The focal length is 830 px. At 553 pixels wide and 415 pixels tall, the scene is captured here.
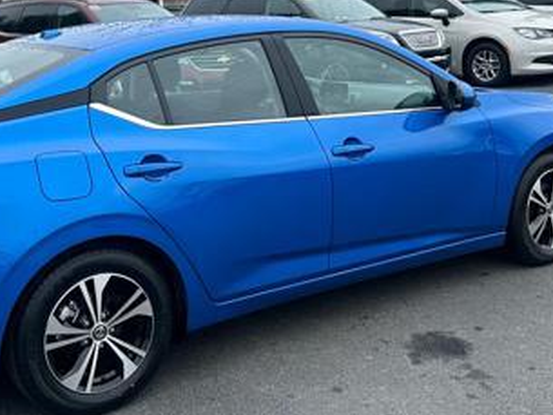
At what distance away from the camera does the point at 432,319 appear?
426cm

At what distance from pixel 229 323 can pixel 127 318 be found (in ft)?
3.30

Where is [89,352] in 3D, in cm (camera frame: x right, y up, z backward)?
(-74, -57, -331)

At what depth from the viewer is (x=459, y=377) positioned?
3666 millimetres

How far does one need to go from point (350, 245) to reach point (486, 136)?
1.07m

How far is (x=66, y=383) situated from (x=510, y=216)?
105 inches

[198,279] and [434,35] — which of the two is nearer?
[198,279]

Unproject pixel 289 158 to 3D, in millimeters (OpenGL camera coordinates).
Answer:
(56, 220, -3712)

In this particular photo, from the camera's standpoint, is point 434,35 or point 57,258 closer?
point 57,258

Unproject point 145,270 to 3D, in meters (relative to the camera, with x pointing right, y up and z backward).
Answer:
(-0.53, -0.25, -3.36)

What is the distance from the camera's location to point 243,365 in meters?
3.82

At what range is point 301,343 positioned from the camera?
13.2 feet

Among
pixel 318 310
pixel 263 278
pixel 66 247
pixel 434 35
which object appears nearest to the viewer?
pixel 66 247

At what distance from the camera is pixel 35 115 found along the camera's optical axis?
3225 millimetres

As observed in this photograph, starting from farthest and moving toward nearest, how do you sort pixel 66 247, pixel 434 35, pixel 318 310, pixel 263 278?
pixel 434 35 > pixel 318 310 > pixel 263 278 > pixel 66 247

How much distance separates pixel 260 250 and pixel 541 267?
2.05 meters

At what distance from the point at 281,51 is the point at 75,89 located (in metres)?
1.07

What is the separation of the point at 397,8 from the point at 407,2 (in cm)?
18

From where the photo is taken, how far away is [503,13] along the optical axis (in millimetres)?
13381

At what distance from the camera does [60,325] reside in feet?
10.5

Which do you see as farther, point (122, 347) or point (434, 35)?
point (434, 35)

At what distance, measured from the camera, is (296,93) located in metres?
3.89

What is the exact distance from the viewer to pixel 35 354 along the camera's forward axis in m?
3.16
